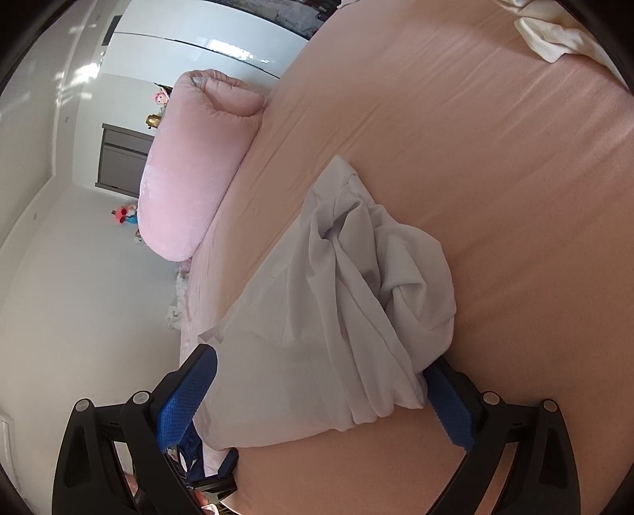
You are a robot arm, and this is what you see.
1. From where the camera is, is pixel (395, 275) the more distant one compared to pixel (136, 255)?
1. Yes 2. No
2
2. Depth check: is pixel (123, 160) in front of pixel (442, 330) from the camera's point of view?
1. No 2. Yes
1
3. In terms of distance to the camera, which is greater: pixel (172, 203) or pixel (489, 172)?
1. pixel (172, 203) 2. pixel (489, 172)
1
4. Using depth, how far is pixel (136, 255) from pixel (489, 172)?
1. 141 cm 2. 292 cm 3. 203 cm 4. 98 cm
2
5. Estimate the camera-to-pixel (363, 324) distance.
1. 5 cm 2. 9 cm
2
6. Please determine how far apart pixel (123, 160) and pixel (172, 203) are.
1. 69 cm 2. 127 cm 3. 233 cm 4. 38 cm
3
